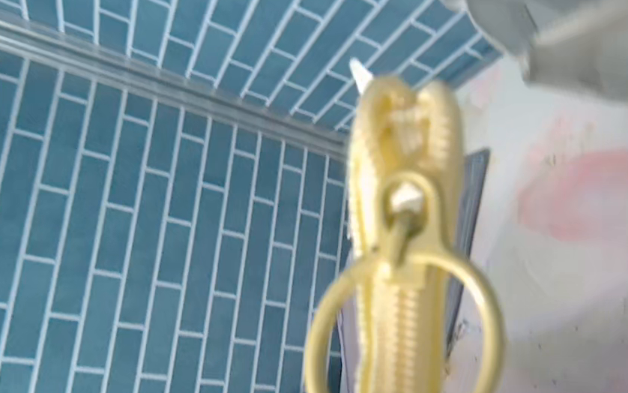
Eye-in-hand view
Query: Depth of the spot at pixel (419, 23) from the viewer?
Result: about 61.8 cm
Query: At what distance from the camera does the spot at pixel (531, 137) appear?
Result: about 50.6 cm
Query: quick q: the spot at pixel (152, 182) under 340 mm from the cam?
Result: no
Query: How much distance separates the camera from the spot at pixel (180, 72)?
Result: about 79.4 cm
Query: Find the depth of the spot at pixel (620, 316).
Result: about 36.3 cm
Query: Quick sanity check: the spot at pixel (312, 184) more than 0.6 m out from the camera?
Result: yes
